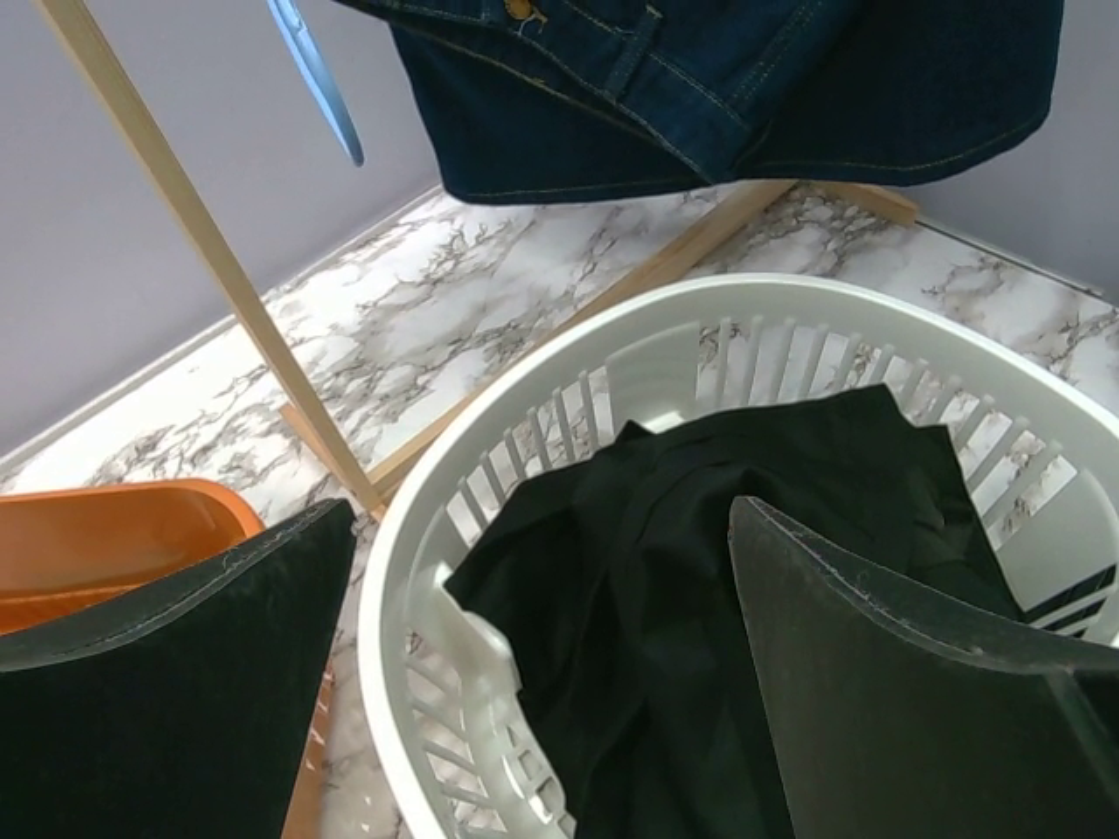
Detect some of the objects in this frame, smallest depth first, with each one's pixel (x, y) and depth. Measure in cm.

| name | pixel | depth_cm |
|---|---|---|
| black cloth | [609, 579] | 33.4 |
| white plastic laundry basket | [1039, 458] | 40.5 |
| orange plastic basket | [63, 553] | 42.9 |
| blue denim garment | [518, 100] | 51.4 |
| wooden clothes rack | [632, 280] | 63.7 |

